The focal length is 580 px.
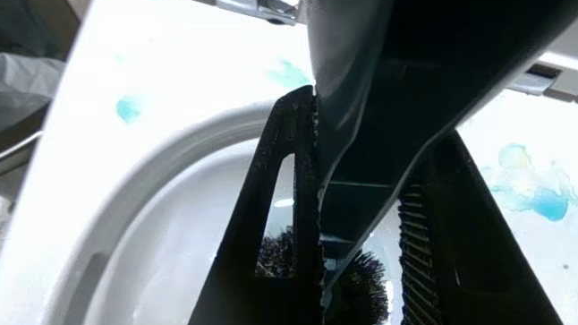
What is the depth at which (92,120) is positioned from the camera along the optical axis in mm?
385

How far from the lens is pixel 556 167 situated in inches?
14.66

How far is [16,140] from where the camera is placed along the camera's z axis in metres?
0.510

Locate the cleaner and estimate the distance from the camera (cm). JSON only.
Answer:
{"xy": [548, 195], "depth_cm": 36.9}

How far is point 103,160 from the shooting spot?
378 mm

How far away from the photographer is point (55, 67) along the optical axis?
0.677m

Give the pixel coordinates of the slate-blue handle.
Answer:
[405,38]

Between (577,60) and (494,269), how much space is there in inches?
12.05

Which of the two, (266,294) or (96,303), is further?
(96,303)

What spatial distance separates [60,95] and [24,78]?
0.992ft

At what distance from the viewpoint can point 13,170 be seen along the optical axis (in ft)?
1.794

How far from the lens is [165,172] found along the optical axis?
0.409 m

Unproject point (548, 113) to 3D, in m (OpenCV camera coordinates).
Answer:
(0.174, -0.034, 0.380)

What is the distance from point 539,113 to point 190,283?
30.3 centimetres

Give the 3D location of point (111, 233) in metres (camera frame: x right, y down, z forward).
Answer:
(-0.123, 0.048, 0.400)

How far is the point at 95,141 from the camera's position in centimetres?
38.2

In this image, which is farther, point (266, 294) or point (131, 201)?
point (131, 201)

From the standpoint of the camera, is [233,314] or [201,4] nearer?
[233,314]
